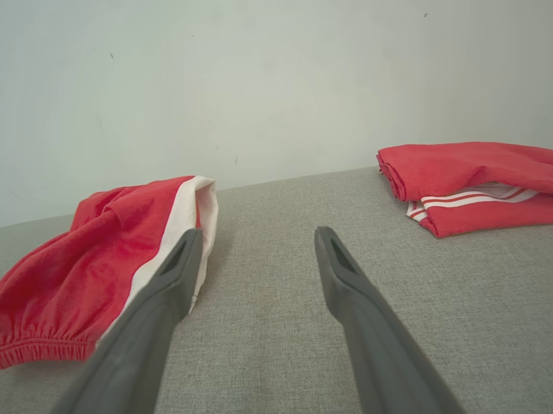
(1) Give a pixel on any garment, and its distance along the optical axis in inches.
Solution: 90,270, 7.7 inches
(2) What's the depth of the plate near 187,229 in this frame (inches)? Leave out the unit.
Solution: no plate in this image
(3) Which of these is closer to the viewer: point 185,294 or point 83,307?
Solution: point 185,294
